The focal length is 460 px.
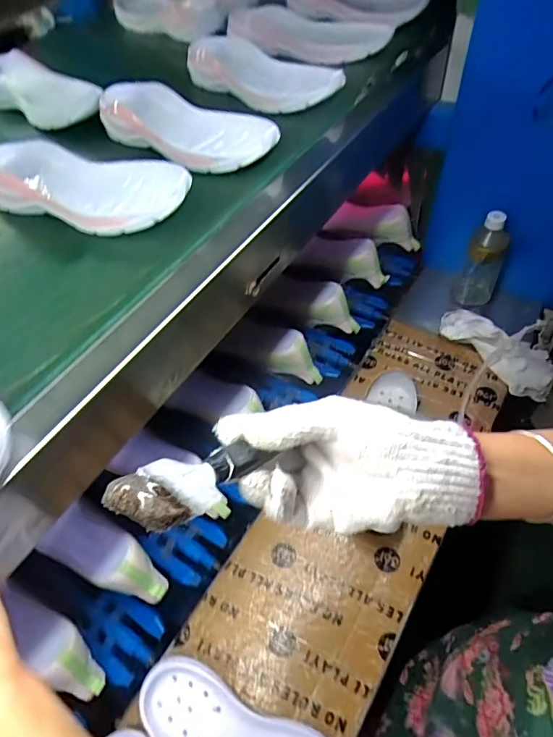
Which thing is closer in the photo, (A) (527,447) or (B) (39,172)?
(A) (527,447)

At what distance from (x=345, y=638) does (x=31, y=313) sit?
0.51m

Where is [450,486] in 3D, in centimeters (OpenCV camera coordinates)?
(10.6, 7.1, 27.8)

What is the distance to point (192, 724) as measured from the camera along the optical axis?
1.659 feet

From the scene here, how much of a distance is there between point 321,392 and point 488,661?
1.575 feet

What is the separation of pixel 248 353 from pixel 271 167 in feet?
1.23

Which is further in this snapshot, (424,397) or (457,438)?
(424,397)

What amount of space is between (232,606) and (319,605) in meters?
0.11

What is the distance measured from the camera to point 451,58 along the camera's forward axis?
22.03 inches

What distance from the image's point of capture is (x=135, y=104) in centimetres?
57.0

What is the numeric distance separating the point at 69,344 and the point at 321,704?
0.49 metres

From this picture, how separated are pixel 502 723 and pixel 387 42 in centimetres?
72.8

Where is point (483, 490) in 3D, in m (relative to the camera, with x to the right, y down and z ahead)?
(0.128, 0.075, 0.283)

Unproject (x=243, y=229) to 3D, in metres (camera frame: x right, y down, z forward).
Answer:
(-0.036, -0.150, 0.495)

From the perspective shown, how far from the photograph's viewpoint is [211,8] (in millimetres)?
809

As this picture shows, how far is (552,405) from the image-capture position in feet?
2.60

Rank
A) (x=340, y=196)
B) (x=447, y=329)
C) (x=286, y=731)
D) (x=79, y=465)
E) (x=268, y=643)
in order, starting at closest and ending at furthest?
(x=286, y=731) < (x=268, y=643) < (x=79, y=465) < (x=447, y=329) < (x=340, y=196)

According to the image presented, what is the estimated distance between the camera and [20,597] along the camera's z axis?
0.57 m

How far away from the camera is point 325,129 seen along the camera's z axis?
56.7 centimetres

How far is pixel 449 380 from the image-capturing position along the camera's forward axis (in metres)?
0.77

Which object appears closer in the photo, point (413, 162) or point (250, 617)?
point (250, 617)

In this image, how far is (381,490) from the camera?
0.28 metres

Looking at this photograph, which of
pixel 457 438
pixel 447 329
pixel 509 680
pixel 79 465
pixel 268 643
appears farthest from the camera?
pixel 447 329
